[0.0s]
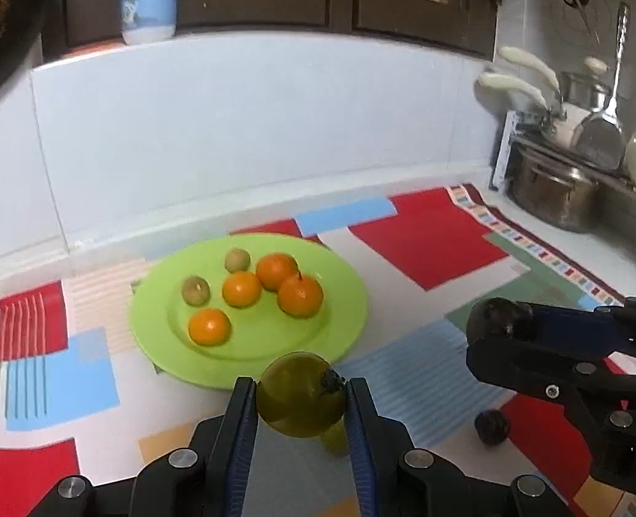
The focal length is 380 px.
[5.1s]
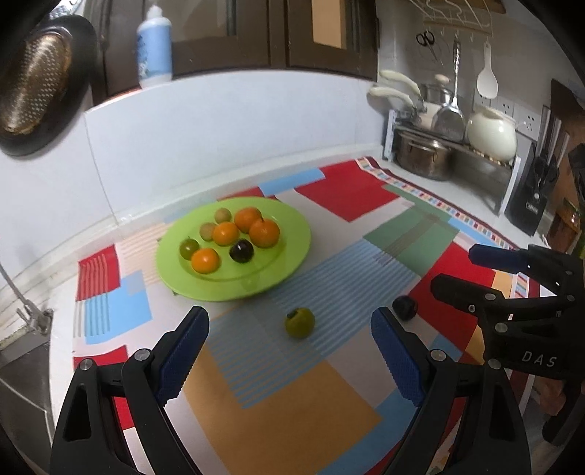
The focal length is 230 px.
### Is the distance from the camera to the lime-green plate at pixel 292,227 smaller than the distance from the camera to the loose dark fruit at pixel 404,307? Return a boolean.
False

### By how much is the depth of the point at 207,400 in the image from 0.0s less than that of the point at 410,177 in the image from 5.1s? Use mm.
267 mm.

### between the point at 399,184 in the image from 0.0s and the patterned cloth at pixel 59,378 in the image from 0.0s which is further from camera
The point at 399,184 in the image from 0.0s.

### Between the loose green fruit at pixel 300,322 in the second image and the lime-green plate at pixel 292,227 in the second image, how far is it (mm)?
159 mm.

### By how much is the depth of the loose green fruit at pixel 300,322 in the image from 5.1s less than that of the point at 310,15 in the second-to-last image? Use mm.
239 mm.

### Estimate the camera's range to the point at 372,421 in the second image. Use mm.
135 mm.

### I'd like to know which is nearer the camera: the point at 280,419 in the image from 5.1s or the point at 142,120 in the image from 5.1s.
The point at 280,419 in the image from 5.1s.

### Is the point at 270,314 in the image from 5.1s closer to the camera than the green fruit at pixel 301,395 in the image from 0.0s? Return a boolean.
False

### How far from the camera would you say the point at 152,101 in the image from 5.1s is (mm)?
240 mm.

